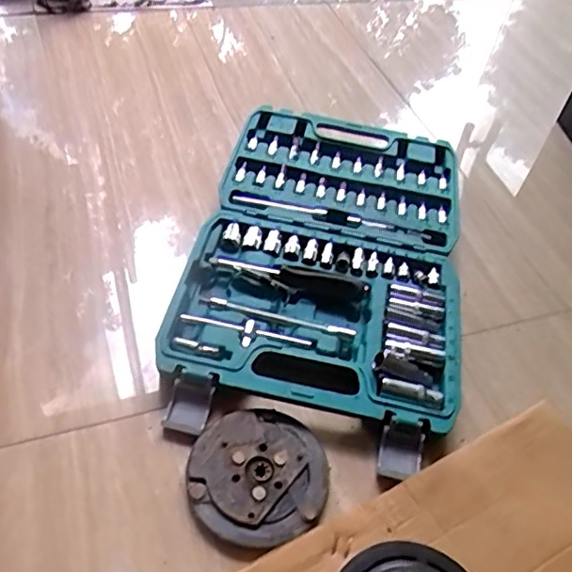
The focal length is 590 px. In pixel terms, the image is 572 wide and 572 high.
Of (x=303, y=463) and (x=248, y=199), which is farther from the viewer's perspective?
(x=248, y=199)

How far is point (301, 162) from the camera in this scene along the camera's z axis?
0.63 meters

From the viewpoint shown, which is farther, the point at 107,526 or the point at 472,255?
the point at 472,255

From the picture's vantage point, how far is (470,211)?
2.151 ft

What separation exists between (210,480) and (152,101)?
487 mm

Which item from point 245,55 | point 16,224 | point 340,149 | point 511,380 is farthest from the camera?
point 245,55

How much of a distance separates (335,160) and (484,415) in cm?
30.6

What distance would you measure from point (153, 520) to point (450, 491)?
0.687 ft

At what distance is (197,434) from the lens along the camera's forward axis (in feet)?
1.44

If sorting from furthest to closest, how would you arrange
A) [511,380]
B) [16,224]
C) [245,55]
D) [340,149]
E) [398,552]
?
[245,55] → [340,149] → [16,224] → [511,380] → [398,552]

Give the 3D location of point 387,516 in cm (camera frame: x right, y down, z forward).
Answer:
(7.1, 16.2, 41.1)

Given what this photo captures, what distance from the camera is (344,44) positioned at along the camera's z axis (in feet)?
2.77

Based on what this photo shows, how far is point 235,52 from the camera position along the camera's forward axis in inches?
32.21

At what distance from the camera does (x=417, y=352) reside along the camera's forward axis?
485 millimetres

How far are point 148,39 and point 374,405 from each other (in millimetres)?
615

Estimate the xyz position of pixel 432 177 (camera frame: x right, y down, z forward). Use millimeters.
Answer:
(158, -118, 635)

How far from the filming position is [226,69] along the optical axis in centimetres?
77.9

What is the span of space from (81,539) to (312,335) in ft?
0.75

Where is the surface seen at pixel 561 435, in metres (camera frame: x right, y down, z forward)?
(0.211, 0.114, 0.450)

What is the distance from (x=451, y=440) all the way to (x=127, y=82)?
0.57 metres

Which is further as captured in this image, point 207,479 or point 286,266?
point 286,266

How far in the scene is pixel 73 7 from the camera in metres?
0.83

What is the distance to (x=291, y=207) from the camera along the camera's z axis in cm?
57.9
